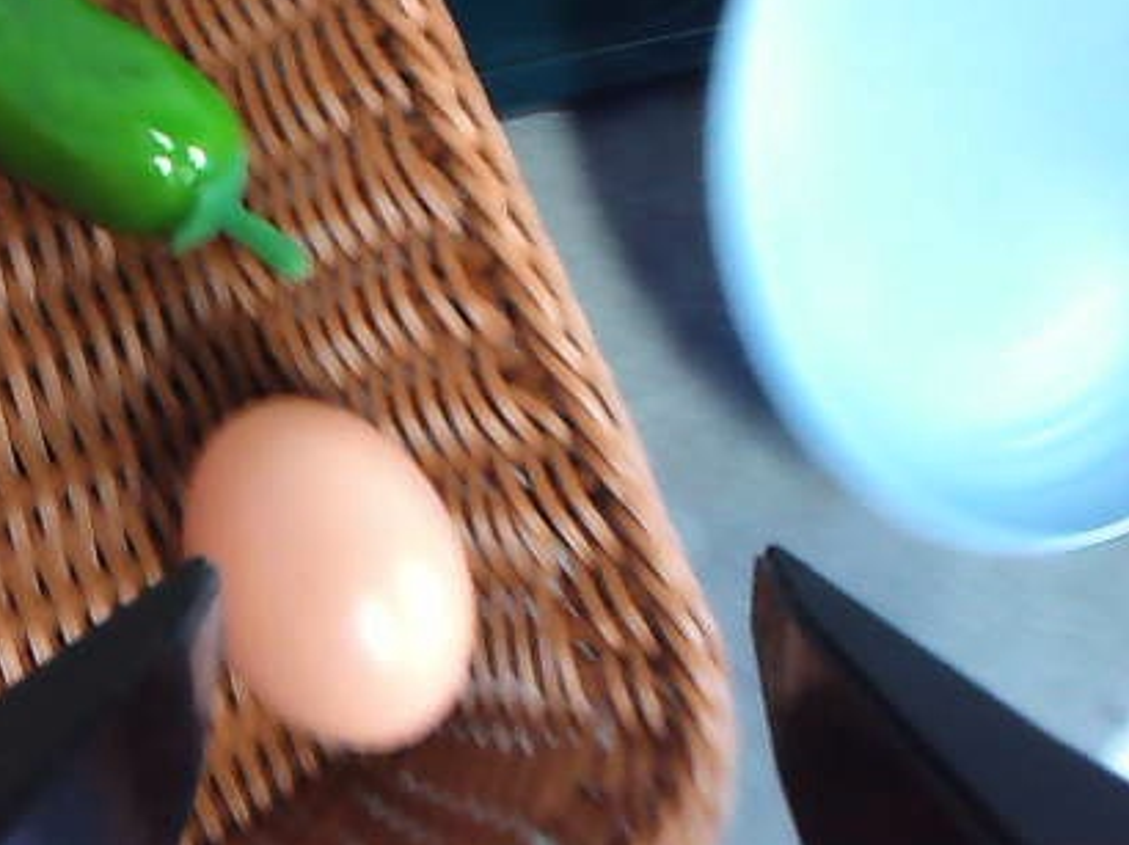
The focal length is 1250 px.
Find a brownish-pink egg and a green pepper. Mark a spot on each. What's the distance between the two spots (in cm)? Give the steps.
Brownish-pink egg: at (326, 532), depth ≈ 20.3 cm
Green pepper: at (70, 94), depth ≈ 20.2 cm
Gap across the image ≈ 8.2 cm
Depth gap = 20.3 − 20.2 = 0.1 cm
Distance = √(gap across the image² + depth gap²) = √(8.2² + 0.1²) = 8.2 cm
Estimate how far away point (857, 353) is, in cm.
33.3
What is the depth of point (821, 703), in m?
0.105
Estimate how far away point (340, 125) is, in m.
0.228
